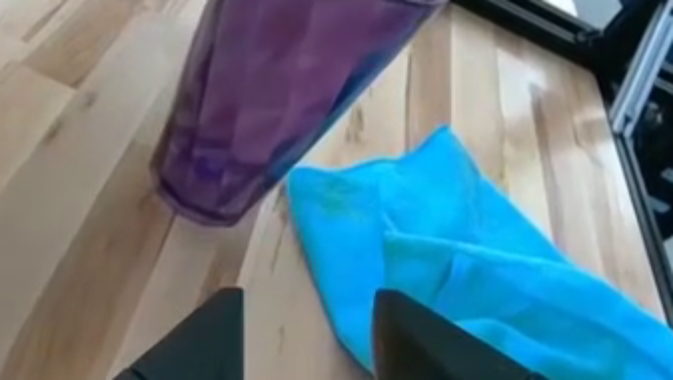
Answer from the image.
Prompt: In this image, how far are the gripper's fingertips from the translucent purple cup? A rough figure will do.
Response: Something like 17cm.

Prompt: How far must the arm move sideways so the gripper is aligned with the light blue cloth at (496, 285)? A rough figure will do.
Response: My estimate is 13cm to the right.

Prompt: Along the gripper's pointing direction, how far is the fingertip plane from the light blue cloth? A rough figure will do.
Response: Still 26cm.

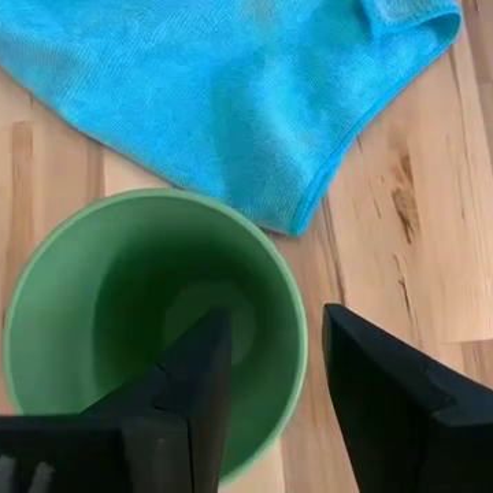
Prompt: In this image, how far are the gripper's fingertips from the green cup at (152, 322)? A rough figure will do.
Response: Something like 13cm.

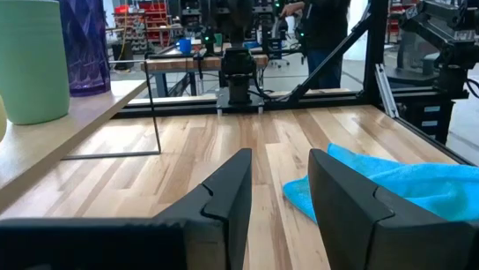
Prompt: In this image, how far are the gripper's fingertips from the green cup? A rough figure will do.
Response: Something like 31cm.

